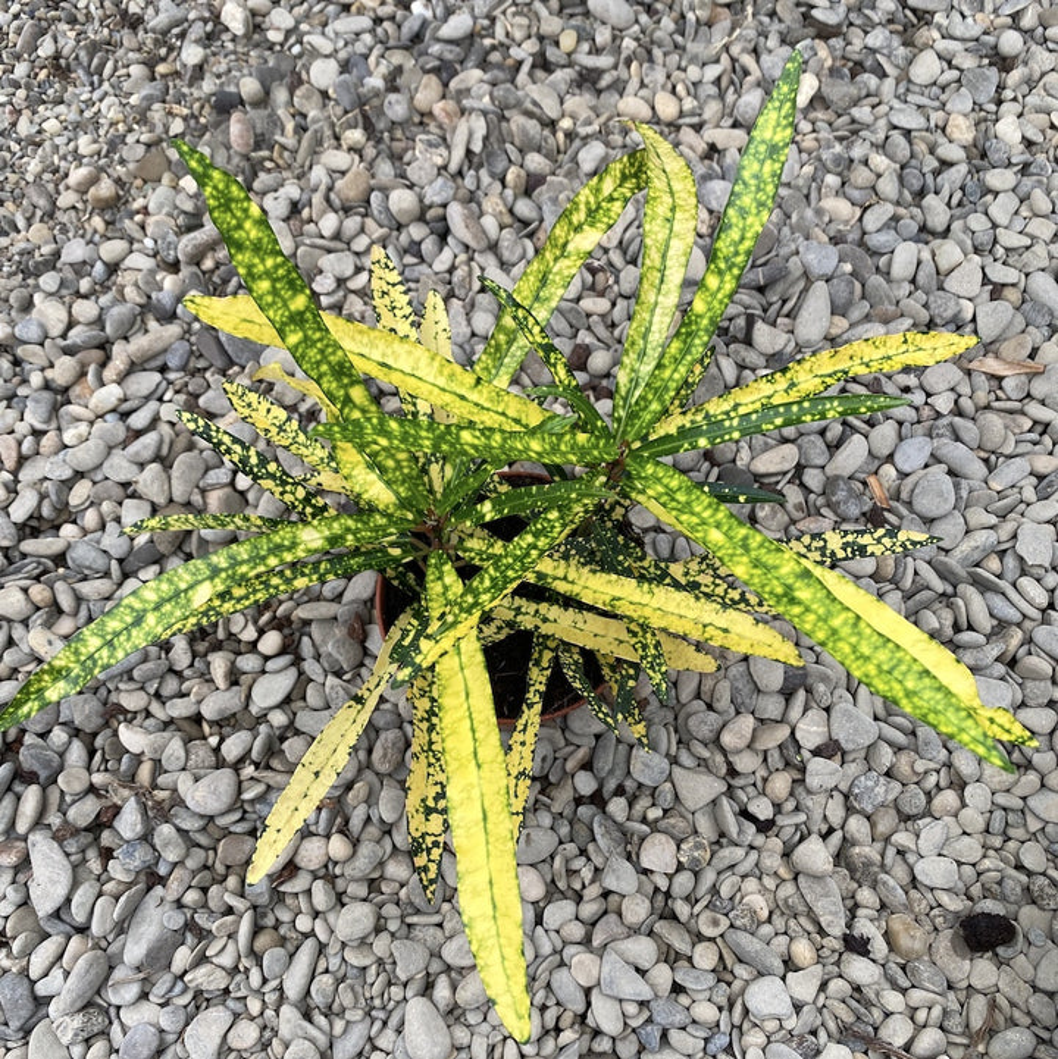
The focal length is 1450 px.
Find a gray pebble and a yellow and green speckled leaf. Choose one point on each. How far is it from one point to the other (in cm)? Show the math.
Gray pebble: at (47, 874), depth ~ 85.6 cm
Yellow and green speckled leaf: at (479, 811), depth ~ 64.1 cm
Gap in the image plane ~ 27.4 cm
Depth gap = 85.6 - 64.1 = 21.5 cm
Total distance = sqrt(gap in the image plane**2 + depth gap**2) = sqrt(27.4**2 + 21.5**2) = 34.8 cm
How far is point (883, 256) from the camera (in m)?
0.997
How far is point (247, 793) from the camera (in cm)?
87.0
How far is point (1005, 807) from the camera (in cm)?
87.7
